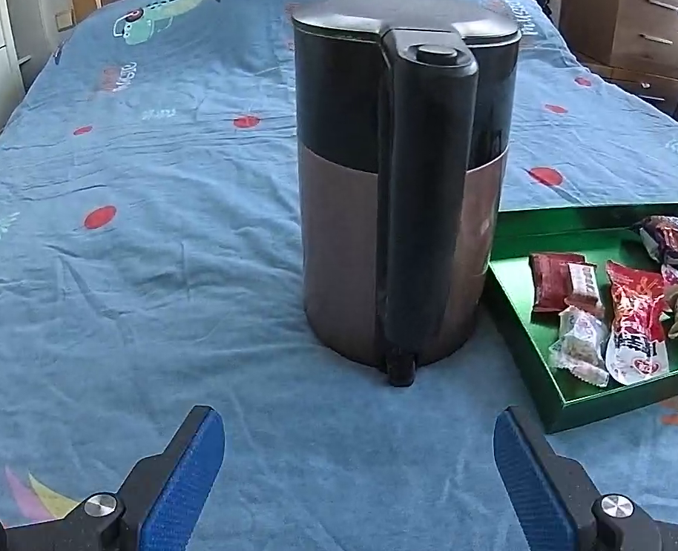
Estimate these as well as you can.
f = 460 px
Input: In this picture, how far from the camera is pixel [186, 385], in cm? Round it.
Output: 31cm
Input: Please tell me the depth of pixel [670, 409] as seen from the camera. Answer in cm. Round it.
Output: 26cm
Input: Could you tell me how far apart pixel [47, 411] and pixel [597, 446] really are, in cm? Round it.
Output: 40cm
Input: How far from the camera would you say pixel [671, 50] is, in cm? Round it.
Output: 135cm
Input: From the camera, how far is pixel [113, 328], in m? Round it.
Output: 0.35m
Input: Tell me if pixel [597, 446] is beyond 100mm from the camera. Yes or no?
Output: Yes
